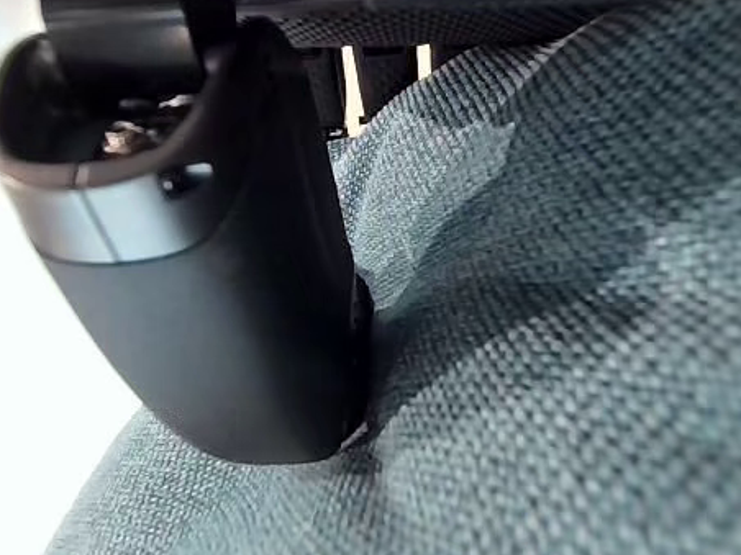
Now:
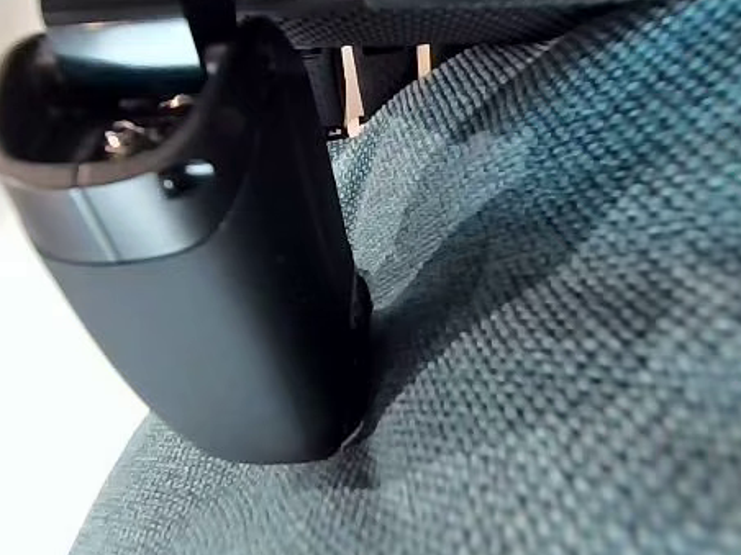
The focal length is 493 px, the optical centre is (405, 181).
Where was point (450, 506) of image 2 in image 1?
moved
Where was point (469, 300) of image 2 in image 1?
on the gripper
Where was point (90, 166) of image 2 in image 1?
on the gripper
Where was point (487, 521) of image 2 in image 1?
moved
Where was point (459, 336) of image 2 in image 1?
moved
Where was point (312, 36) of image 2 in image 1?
on the gripper
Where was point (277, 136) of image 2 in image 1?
on the gripper
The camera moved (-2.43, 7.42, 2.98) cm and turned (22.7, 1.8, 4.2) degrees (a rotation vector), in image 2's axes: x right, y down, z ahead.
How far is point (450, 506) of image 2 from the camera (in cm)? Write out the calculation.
In image 1: it moved, so can't triangulate
Depth ≈ 6.1 cm
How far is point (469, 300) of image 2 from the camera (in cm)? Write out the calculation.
In image 1: it moves with the camera, so can't triangulate
Depth ≈ 6.9 cm
